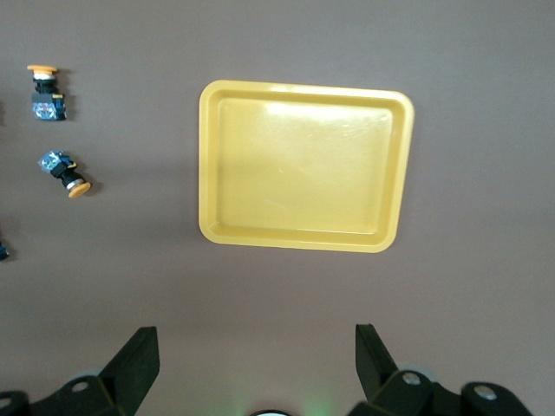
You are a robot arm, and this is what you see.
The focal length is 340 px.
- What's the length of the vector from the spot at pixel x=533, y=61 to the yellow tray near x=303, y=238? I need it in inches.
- 17.9 in
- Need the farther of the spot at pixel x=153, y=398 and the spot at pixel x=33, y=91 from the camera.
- the spot at pixel x=153, y=398
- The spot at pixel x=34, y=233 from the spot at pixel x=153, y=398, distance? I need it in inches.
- 15.8 in
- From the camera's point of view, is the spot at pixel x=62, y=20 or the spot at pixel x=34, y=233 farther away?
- the spot at pixel x=34, y=233
